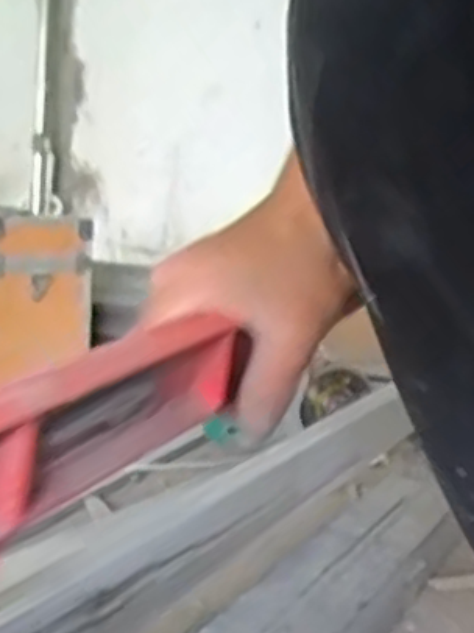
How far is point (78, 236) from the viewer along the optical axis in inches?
45.91

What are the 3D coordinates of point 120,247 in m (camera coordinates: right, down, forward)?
(-0.248, -0.148, 2.059)

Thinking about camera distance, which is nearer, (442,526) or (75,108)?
(442,526)

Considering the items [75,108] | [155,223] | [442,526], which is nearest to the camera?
[442,526]

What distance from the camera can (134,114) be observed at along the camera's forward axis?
2.273 m

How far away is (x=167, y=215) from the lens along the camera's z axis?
2099 millimetres

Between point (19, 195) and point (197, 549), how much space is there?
2.067m

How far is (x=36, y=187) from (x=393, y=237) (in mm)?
2003

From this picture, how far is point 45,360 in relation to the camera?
114.7cm

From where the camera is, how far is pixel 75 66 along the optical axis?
7.756ft

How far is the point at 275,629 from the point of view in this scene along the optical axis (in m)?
0.549

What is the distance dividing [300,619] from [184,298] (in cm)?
24.8

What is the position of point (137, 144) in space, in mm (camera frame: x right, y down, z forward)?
(-223, -390, 2189)

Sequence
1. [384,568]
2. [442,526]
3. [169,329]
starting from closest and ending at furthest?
[169,329]
[384,568]
[442,526]

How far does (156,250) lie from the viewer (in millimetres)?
2051

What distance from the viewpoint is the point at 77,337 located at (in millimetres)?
1187

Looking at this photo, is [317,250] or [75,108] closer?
[317,250]

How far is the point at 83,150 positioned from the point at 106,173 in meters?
0.106

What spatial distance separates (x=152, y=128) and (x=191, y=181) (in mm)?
184

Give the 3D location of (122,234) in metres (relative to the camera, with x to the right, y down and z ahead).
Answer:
(-0.246, -0.175, 2.070)

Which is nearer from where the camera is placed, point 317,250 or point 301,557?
point 317,250

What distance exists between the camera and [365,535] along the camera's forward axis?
71.0cm

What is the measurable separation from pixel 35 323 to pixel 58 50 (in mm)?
1453
